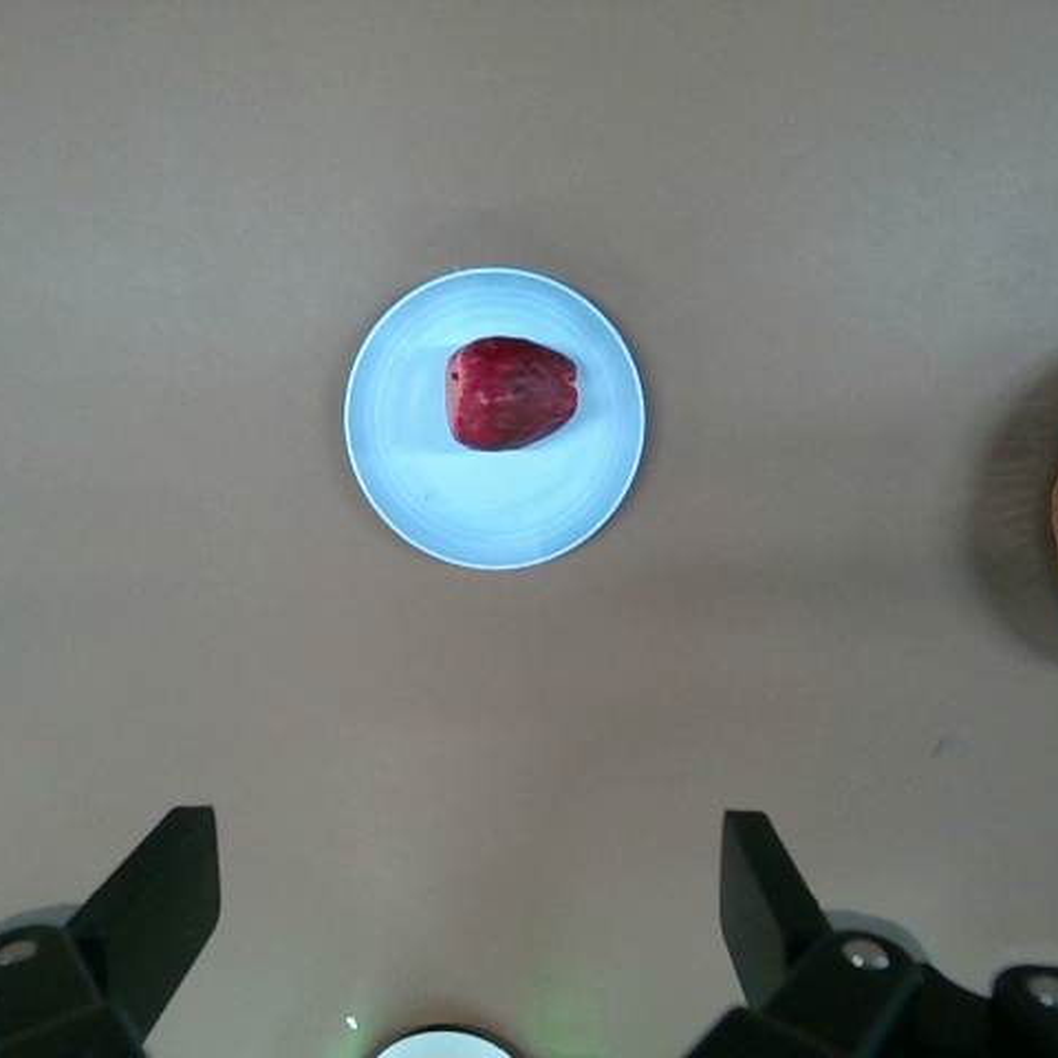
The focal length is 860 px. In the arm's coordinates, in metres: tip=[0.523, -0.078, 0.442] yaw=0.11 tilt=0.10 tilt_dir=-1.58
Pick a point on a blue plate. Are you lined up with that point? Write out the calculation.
Blue plate: at (519, 508)
Going straight down, the gripper lands at: (515, 510)
Gap right in the image ≈ 0.002 m
Gap up in the image ≈ 0.002 m
Image right, in the arm's axes = (cos(yaw), sin(yaw)) = (cos(0.11), sin(0.11)) = (0.994, 0.110)
Image up, in the arm's axes = (-sin(yaw), cos(yaw)) = (-0.110, 0.994)
Move = gap right × image right + gap up × image up = 0.002 × (0.994, 0.110) + 0.002 × (-0.110, 0.994) = (0.002, 0.002) m
Target = tip + move = (0.523, -0.078) + (0.002, 0.002) = (0.525, -0.076) m
Distance to move = √(0.002² + 0.002²) = 0.003 m
Lined up (within 0.02 m)? 0.003 < 0.02, so yes
